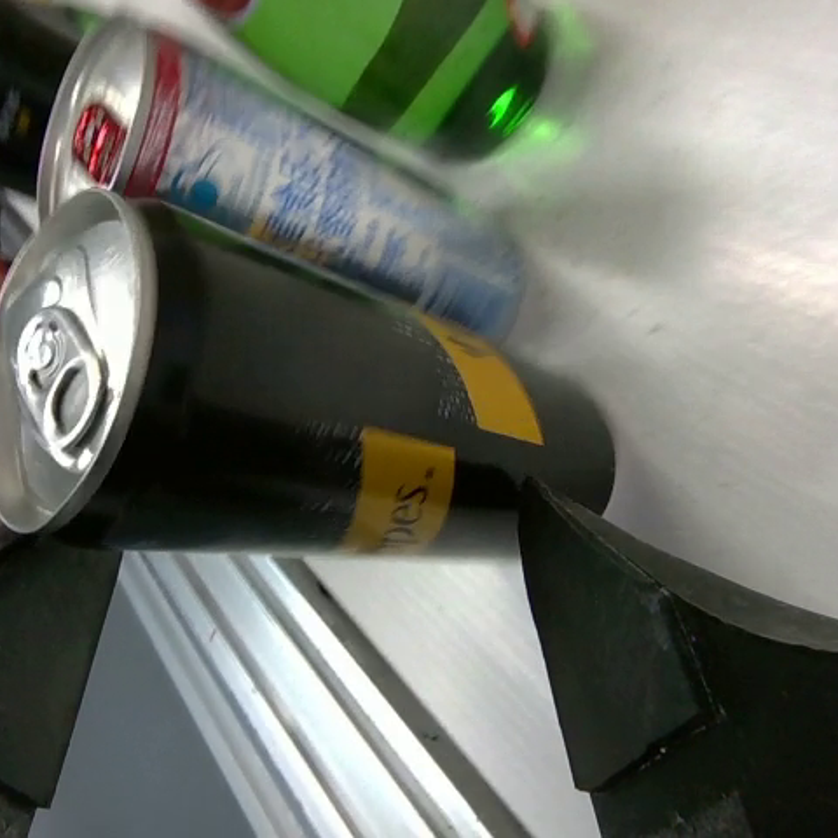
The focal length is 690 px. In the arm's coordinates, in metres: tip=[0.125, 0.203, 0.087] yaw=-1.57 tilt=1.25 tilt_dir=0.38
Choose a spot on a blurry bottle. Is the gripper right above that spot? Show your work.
Blurry bottle: pixel (468, 70)
Going straight down, the gripper lands at: (317, 500)
Gap right in the image ≈ 0.007 m
Gap up in the image ≈ 0.129 m
Image right, in the arm's axes = (cos(yaw), sin(yaw)) = (cos(-1.57), sin(-1.57)) = (0.001, -1.000)
Image up, in the arm's axes = (-sin(yaw), cos(yaw)) = (1.000, 0.001)
Move = gap right × image right + gap up × image up = 0.007 × (0.001, -1.000) + 0.129 × (1.000, 0.001) = (0.129, -0.007) m
New position = tip + move = (0.125, 0.203) + (0.129, -0.007) = (0.254, 0.196) m
Distance to move = √(0.129² + (-0.007)²) = 0.129 m
Lined up (within 0.02 m)? 0.129 ≥ 0.02, so no
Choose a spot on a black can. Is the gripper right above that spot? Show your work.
Black can: pixel (294, 402)
Going straight down, the gripper lands at: (317, 500)
Gap right in the image ≈ 0.034 m (measured parallel to the ground, though from here the point appears left of the landing spot)
Gap up in the image ≈ 0.010 m
Image right, in the arm's axes = (cos(yaw), sin(yaw)) = (cos(-1.57), sin(-1.57)) = (0.001, -1.000)
Image up, in the arm's axes = (-sin(yaw), cos(yaw)) = (1.000, 0.001)
Move = gap right × image right + gap up × image up = 0.034 × (0.001, -1.000) + 0.010 × (1.000, 0.001) = (0.010, -0.034) m
New position = tip + move = (0.125, 0.203) + (0.010, -0.034) = (0.135, 0.169) m
Distance to move = √(0.010² + (-0.034)²) = 0.035 m
Lined up (within 0.02 m)? 0.035 ≥ 0.02, so no
